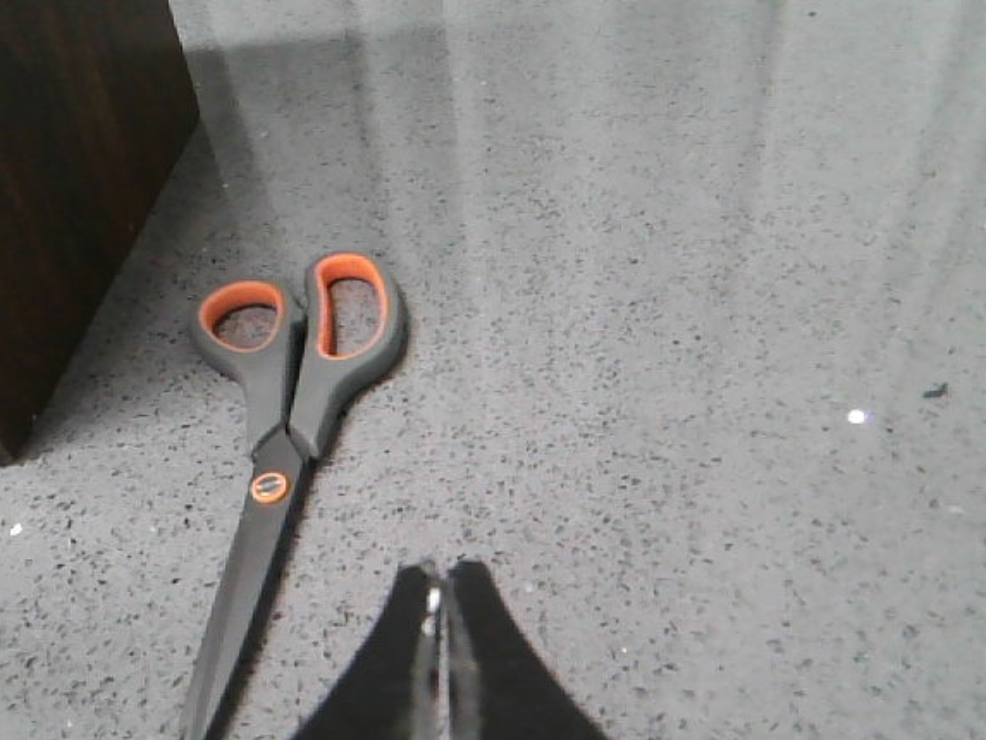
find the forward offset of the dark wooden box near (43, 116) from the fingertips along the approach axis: 0.213 m.
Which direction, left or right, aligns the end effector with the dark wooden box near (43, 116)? Left.
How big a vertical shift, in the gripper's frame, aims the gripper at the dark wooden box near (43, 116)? Up: 0.058 m.
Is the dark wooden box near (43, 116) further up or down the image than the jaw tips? Up.
